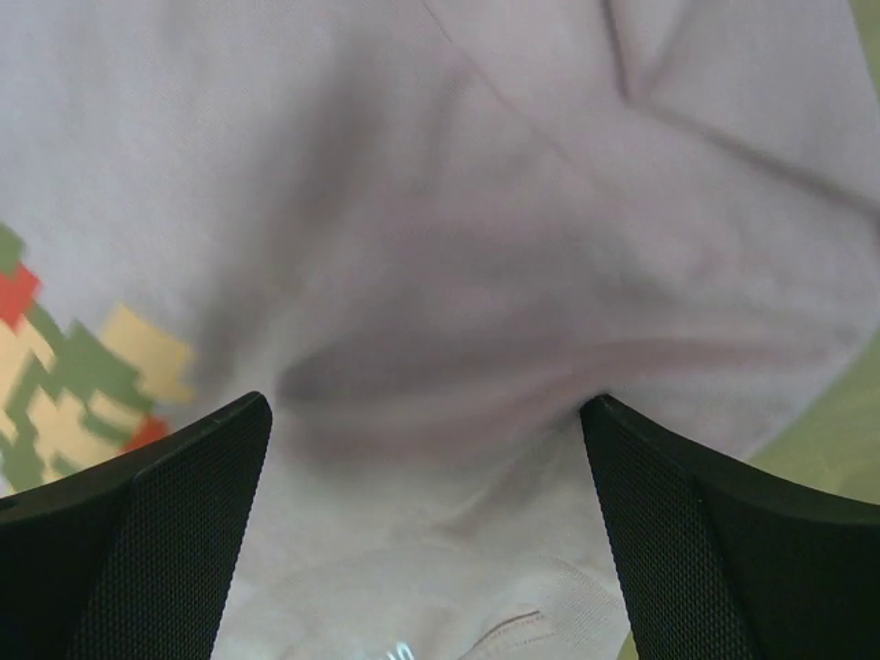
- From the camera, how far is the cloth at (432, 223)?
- Its depth is about 0.136 m.
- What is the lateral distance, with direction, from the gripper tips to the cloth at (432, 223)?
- I'd say 0.003 m to the right.
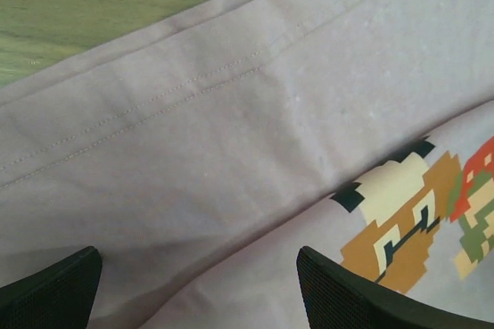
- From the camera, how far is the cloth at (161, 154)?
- Its depth is about 0.157 m.
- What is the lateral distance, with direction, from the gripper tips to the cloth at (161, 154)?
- I'd say 0.016 m to the left.
